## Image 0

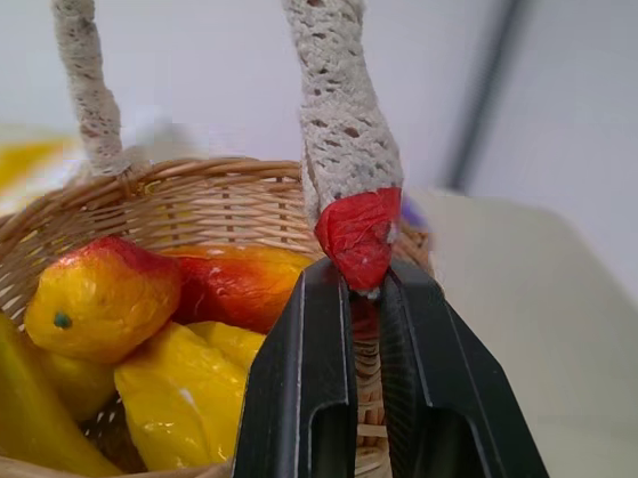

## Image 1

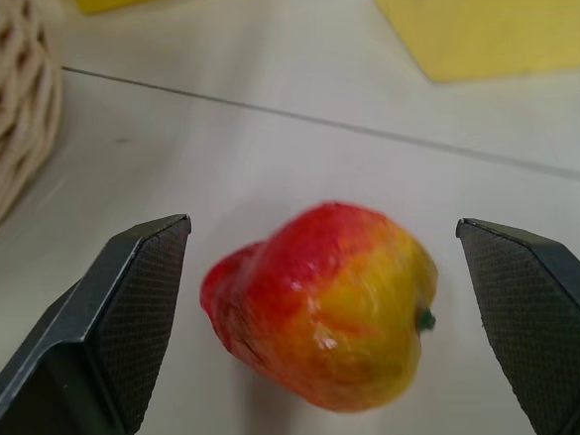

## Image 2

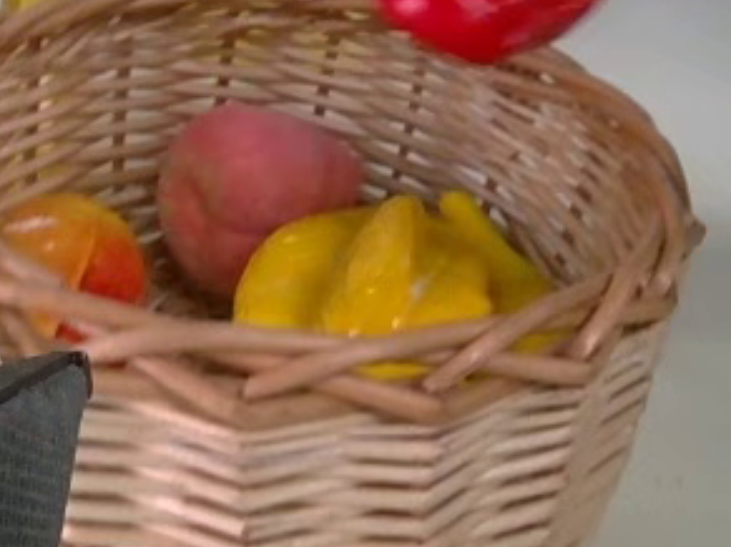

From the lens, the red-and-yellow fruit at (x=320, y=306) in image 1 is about 4 inches away.
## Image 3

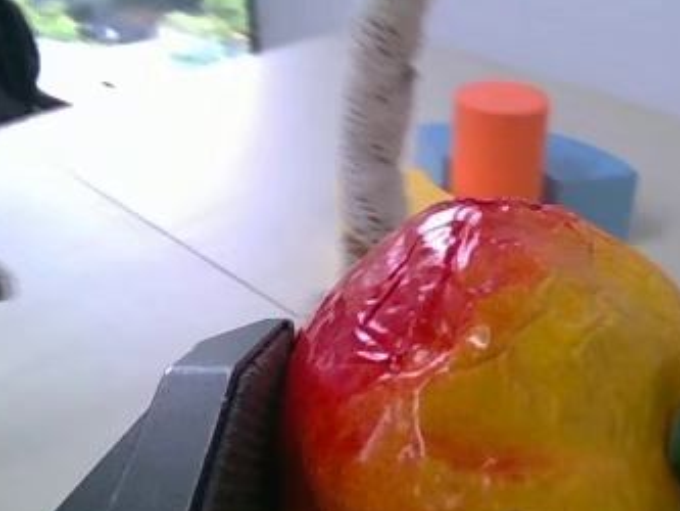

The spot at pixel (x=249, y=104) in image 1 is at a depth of 8 inches.
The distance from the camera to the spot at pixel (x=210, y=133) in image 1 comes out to 7 inches.
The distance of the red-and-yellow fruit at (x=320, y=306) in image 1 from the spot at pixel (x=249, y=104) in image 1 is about 6 inches.
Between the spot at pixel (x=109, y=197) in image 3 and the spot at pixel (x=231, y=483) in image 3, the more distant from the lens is the spot at pixel (x=109, y=197) in image 3.
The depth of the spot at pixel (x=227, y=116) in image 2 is 13 inches.
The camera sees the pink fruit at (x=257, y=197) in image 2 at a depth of 12 inches.
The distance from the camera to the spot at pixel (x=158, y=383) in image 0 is 7 inches.
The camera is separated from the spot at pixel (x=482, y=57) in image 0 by 34 inches.
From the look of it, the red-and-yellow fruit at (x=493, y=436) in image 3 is 3 inches from the camera.
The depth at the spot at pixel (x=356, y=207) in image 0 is 3 inches.
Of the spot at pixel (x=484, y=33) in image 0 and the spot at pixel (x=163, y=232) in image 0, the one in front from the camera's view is the spot at pixel (x=163, y=232) in image 0.
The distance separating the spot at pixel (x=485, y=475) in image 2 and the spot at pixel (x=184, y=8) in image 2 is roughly 8 inches.
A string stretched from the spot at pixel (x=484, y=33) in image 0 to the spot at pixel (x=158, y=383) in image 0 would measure 34 inches.
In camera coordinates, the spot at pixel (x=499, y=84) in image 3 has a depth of 18 inches.
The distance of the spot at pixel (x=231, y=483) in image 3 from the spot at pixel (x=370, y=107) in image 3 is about 5 inches.
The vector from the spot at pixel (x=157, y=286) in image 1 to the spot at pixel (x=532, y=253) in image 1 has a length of 3 inches.
